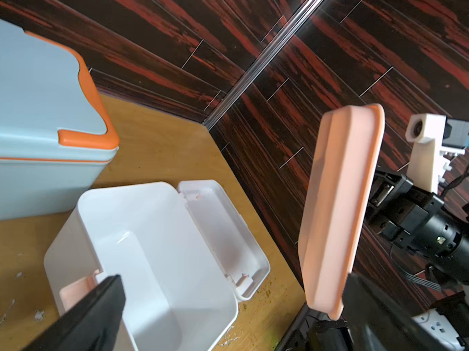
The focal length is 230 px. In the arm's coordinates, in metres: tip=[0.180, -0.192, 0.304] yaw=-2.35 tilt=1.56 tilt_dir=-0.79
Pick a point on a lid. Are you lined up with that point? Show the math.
Lid: pixel (23, 99)
Where the gripper would land if it went straight down: below the image
Offset right in the image ≈ -0.185 m
Offset up in the image ≈ 0.196 m
Image right, in the arm's axes = (cos(yaw), sin(yaw)) = (cos(-2.35), sin(-2.35)) = (-0.703, -0.711)
Image up, in the arm's axes = (-sin(yaw), cos(yaw)) = (0.711, -0.703)
Move = offset right × image right + offset up × image up = -0.185 × (-0.703, -0.711) + 0.196 × (0.711, -0.703) = (0.269, -0.006) m
New position = tip + move = (0.180, -0.192) + (0.269, -0.006) = (0.449, -0.198) m
Distance to move = √(0.269² + (-0.006)²) = 0.269 m
Lined up (within 0.02 m)? 0.269 ≥ 0.02, so no
